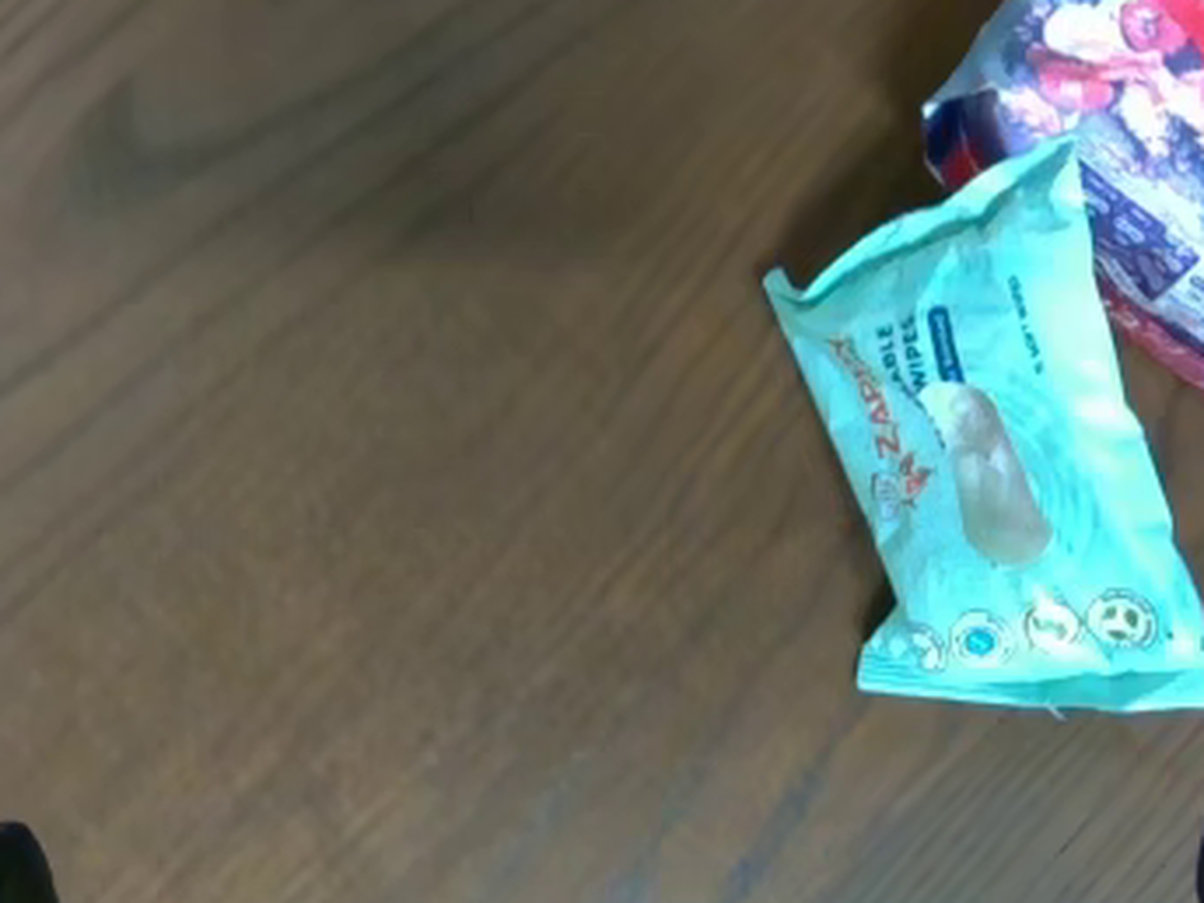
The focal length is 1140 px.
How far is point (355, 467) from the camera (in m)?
0.30
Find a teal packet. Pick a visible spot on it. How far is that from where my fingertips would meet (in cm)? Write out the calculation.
Where the fingertips would meet: at (592, 899), depth ~ 9.5 cm
Teal packet: at (950, 330), depth ~ 25.1 cm
Forward = object depth - fingertip depth = 25.1 - 9.5 = 15.6 cm
Right of the fingertips ~ 7.9 cm
Down from the fingertips ~ -6.8 cm
Straight-line distance = sqrt(forward**2 + right**2 + down**2) = sqrt(15.6**2 + 7.9**2 + (-6.8)**2) = 18.8 cm
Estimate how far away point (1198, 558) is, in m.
0.28
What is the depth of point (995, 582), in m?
0.25
